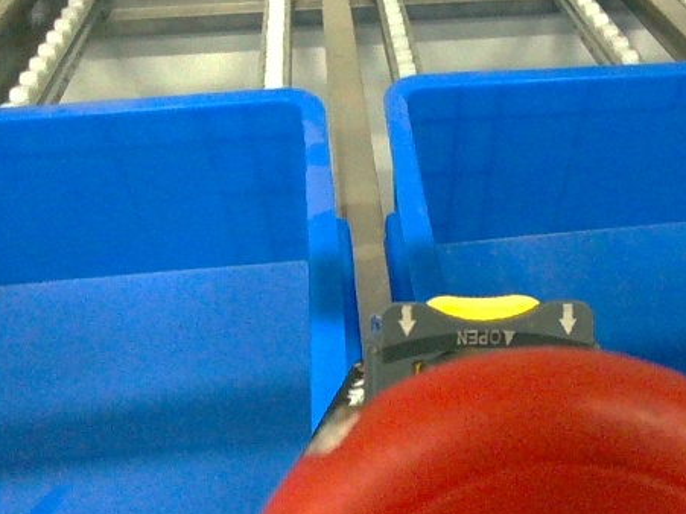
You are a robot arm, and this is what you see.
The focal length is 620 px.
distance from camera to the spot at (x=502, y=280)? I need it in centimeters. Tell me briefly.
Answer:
The camera is 48.4 cm from the spot at (x=502, y=280).
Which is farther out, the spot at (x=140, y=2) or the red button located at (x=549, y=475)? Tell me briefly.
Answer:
The spot at (x=140, y=2), I'd say.
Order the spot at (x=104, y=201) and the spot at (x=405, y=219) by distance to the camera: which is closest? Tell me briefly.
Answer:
the spot at (x=405, y=219)
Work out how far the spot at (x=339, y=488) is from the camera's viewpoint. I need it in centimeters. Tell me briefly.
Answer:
Somewhere near 7.3 cm.
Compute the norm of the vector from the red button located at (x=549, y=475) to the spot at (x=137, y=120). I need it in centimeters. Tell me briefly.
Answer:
I get 39.3 cm.
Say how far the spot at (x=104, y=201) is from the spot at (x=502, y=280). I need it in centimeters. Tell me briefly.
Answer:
Around 30.2 cm.
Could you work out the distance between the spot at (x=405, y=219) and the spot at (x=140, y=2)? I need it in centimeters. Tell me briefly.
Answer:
Straight line: 81.5 cm.
